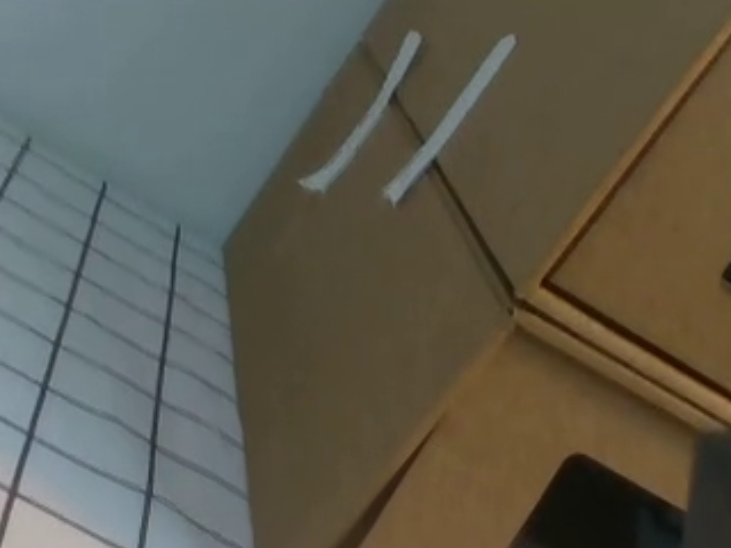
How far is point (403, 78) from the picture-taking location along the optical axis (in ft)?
2.289

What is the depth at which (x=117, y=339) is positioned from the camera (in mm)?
642

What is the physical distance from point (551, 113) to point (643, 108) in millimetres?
64

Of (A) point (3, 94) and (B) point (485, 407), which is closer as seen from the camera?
(B) point (485, 407)

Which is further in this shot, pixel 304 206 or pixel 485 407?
pixel 304 206

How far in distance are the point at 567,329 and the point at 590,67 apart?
110 mm

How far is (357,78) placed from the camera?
2.525 feet

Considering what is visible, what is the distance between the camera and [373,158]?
2.207 feet

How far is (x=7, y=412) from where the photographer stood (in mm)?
527

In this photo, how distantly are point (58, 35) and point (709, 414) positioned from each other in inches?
19.19

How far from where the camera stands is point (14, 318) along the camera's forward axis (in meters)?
0.600

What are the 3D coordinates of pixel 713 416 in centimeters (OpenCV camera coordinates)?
(11.6, 4.8, 47.4)

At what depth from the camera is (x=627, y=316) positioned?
46.3 centimetres

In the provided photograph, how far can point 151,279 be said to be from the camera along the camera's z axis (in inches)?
28.92

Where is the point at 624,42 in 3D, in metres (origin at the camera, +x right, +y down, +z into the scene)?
(0.092, -0.082, 0.498)

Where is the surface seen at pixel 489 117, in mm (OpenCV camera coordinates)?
(51, -64, 568)

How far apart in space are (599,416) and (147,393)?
223 mm

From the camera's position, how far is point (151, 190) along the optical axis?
841 mm

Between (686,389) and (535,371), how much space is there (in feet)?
0.167

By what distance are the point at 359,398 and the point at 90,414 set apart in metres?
0.114

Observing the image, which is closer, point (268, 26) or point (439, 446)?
point (439, 446)
